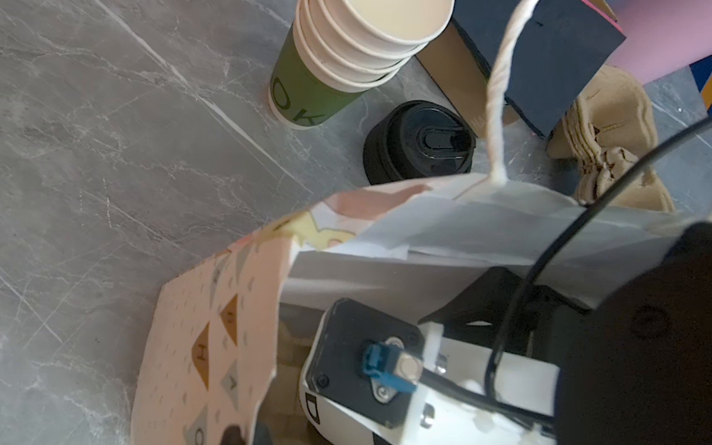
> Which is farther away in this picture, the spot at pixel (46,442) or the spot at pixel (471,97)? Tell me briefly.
The spot at pixel (471,97) sits farther back.
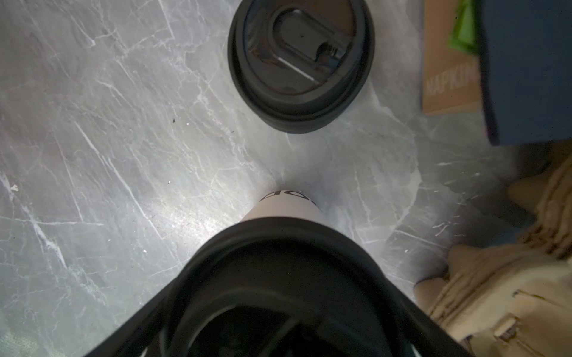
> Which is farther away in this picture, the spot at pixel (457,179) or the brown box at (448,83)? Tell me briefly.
The spot at pixel (457,179) sits farther back.
